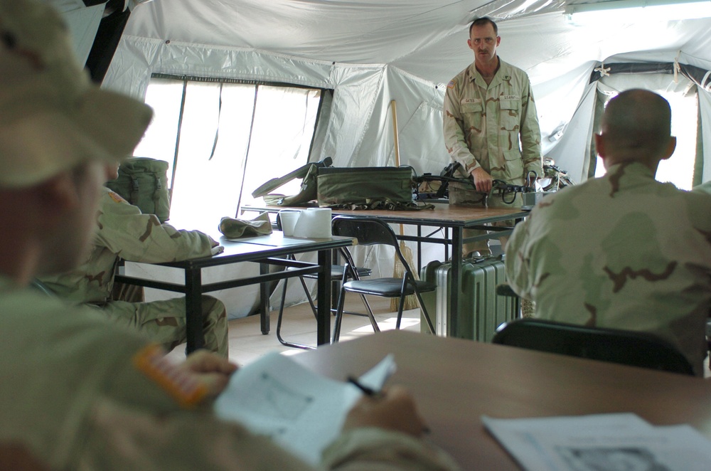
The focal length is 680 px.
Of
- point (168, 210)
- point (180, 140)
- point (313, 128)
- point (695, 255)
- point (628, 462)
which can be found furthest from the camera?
point (313, 128)

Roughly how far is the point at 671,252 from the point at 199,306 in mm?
1712

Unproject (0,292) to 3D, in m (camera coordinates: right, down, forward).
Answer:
(-0.26, 0.04, 0.50)

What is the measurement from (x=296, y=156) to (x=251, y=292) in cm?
127

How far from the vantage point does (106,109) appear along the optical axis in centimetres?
56

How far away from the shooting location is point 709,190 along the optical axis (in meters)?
2.29

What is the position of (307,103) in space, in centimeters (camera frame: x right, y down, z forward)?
(-43, -117, 602)

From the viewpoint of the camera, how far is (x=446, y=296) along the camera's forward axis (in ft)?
12.2

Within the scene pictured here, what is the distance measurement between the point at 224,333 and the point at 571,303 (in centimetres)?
177

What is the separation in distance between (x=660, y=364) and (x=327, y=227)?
2.03m

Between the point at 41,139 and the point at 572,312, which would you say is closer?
the point at 41,139

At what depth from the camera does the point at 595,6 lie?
20.3 ft

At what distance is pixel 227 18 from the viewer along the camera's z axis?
15.6 ft

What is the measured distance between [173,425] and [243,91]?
515cm

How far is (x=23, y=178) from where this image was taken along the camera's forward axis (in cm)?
48

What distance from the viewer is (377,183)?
173 inches

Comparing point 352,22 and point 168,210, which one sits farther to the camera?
point 352,22

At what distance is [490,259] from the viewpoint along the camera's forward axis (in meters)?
3.96

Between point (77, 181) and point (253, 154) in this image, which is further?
point (253, 154)

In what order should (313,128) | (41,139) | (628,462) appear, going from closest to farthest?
(41,139)
(628,462)
(313,128)

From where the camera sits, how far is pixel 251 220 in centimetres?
344

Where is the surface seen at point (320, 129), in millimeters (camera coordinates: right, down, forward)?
(-320, -960, 6148)

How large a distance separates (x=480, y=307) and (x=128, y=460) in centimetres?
346
